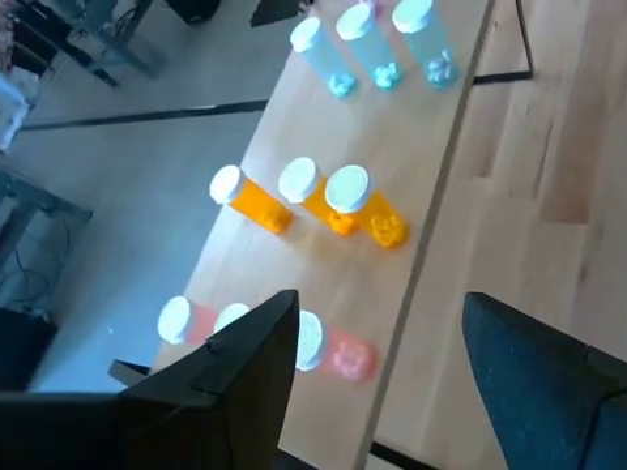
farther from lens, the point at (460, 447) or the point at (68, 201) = the point at (68, 201)
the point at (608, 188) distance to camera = 34.2 cm
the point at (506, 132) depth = 42.2 cm
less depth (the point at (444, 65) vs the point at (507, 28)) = the point at (444, 65)
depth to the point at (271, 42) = 256.5 cm
